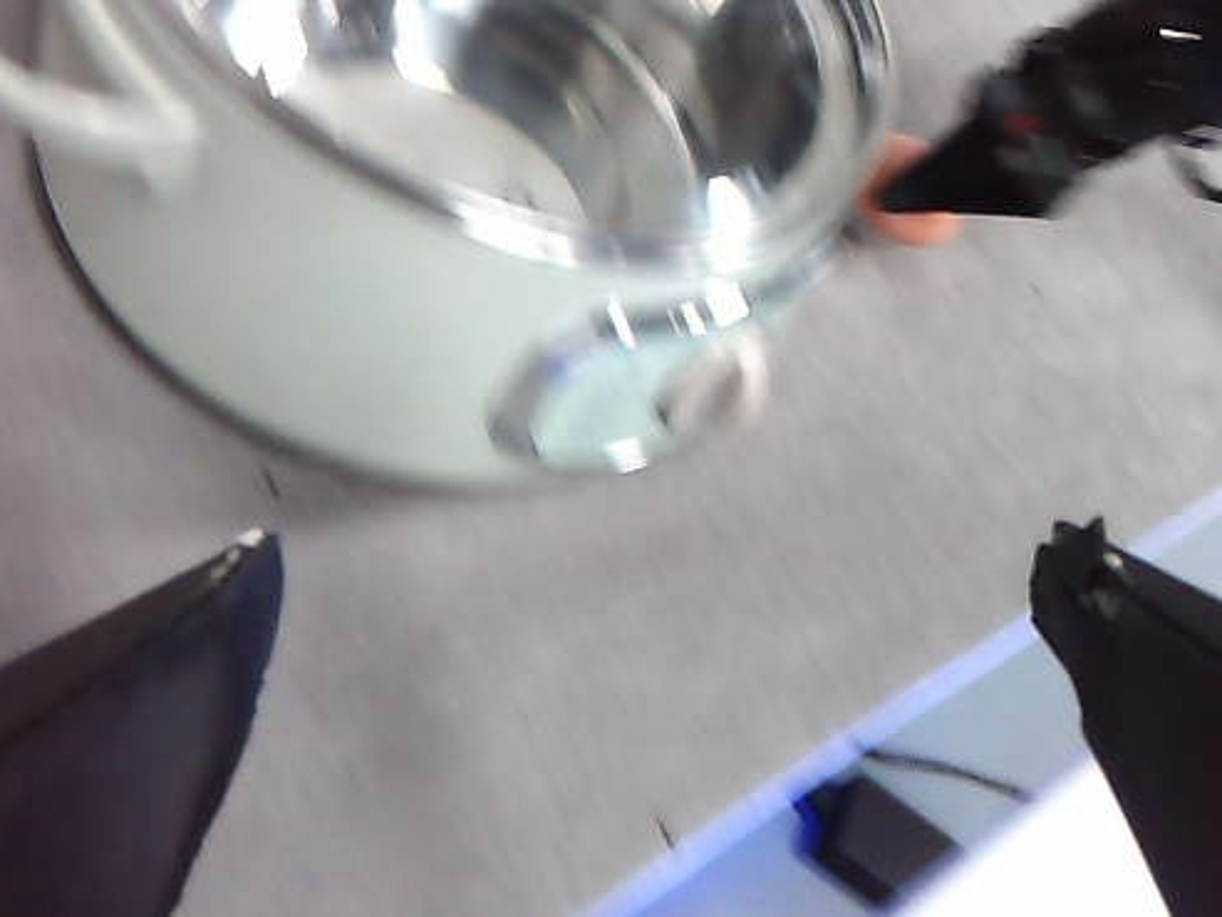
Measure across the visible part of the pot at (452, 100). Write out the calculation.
Physical size ≈ 24.1 cm
Opposite edges: (3, 112), (883, 112)
Size in the image = 883 - 3 = 880 px
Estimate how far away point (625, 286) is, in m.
0.289
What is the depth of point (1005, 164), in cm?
46.2
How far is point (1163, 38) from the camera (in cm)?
39.1
